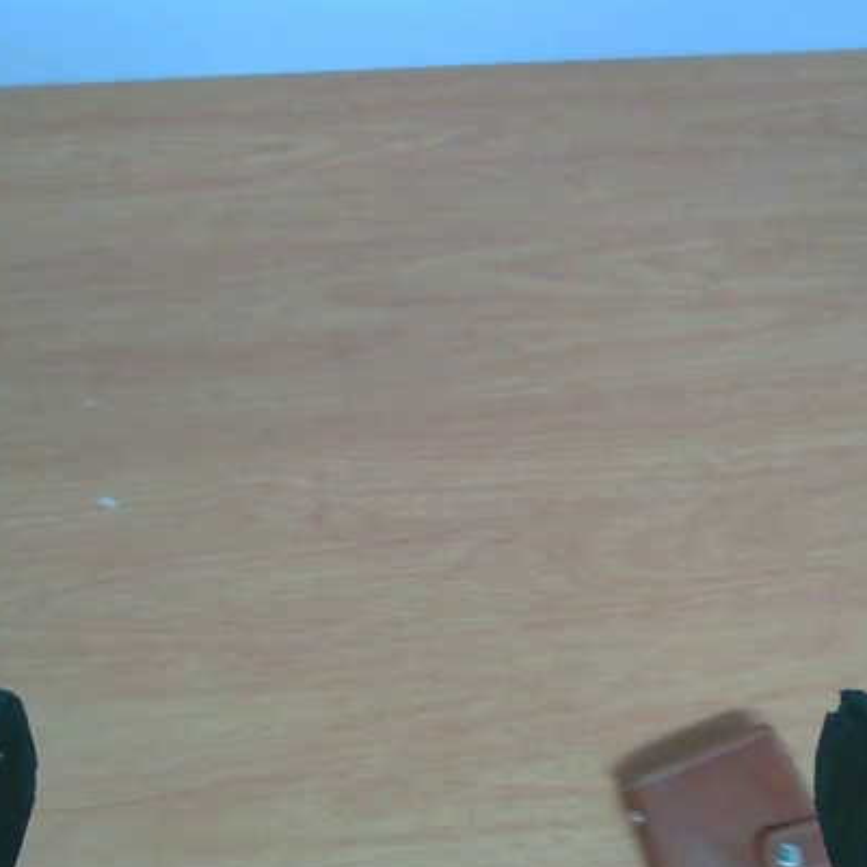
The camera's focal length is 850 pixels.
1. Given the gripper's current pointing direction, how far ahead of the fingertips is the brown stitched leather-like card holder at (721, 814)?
19.8 centimetres
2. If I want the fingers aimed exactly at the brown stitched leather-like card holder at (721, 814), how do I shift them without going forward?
13.2 centimetres right, then 24.5 centimetres down
